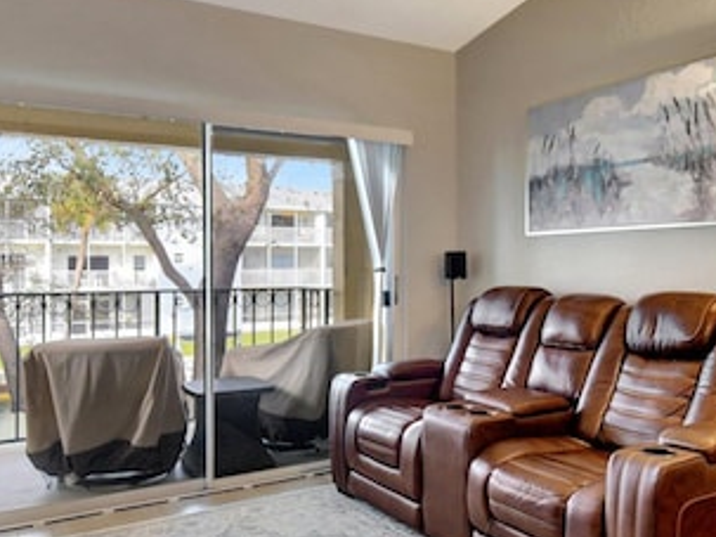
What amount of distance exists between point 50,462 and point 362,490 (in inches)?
62.1

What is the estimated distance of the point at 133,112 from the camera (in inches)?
139

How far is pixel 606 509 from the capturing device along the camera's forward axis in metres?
2.22

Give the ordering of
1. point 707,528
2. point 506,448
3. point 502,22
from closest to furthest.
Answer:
point 707,528 < point 506,448 < point 502,22

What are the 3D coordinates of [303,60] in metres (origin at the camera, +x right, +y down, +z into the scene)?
(-0.32, -1.22, 4.08)

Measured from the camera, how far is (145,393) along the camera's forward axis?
12.1ft

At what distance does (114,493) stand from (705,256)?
10.1 feet

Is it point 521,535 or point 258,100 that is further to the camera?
point 258,100

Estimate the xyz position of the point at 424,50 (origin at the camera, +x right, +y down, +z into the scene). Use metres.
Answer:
(0.43, -1.42, 4.55)

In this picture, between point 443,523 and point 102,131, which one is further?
point 102,131

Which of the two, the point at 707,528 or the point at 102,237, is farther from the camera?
the point at 102,237

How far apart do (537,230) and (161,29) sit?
2306mm

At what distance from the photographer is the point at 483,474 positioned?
269 centimetres

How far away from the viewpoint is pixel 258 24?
3.92 m

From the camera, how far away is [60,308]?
11.5ft

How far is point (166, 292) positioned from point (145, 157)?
2.33ft

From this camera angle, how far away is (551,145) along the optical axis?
12.6 ft

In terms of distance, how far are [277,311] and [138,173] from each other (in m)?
1.08

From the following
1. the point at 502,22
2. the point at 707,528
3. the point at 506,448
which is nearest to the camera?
the point at 707,528

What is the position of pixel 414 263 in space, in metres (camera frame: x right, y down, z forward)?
(0.37, -0.03, 4.51)

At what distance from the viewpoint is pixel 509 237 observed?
423cm

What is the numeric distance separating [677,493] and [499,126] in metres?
2.69

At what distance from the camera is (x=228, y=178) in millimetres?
3867
